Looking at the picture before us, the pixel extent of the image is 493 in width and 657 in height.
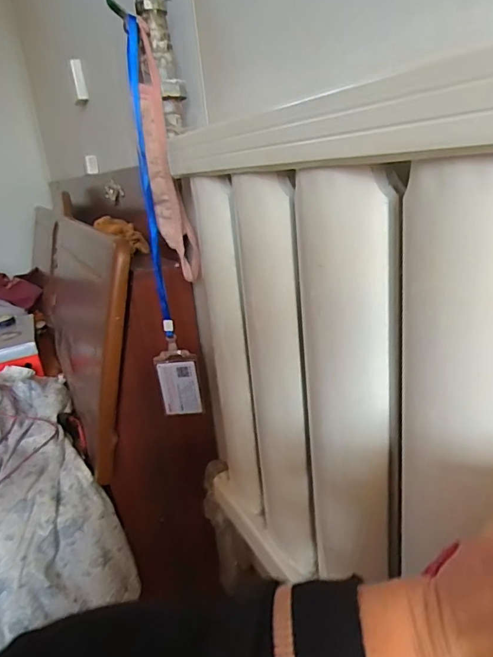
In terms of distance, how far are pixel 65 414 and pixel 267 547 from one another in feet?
1.688

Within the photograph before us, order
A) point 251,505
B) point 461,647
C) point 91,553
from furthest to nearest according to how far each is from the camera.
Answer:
1. point 91,553
2. point 251,505
3. point 461,647

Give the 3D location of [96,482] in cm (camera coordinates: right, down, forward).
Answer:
(-23.8, 24.3, 75.3)

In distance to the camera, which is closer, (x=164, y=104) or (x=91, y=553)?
(x=164, y=104)

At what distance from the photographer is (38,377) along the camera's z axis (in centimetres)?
120.2

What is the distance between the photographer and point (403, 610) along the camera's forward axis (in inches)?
7.78

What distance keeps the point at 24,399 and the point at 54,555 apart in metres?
0.401

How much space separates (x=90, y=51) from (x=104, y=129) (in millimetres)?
173

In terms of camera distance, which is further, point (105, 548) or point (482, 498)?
point (105, 548)

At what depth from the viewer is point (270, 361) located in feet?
1.552

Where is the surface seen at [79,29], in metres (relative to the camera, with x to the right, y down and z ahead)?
(-0.380, -0.679, 1.076)

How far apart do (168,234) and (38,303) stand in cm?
127.2

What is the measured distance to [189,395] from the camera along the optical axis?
69.7 cm

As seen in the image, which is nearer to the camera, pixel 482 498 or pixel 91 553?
pixel 482 498

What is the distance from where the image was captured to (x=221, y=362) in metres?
0.608

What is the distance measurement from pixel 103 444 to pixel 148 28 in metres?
0.567

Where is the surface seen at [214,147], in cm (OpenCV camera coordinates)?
(-2.9, -16.5, 43.3)

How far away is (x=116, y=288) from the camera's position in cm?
67.6

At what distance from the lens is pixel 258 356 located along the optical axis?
0.493m

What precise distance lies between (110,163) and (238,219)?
3.050 feet

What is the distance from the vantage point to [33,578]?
679 mm

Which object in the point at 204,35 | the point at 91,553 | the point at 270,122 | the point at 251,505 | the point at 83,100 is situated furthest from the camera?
the point at 83,100

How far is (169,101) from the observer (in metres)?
0.563
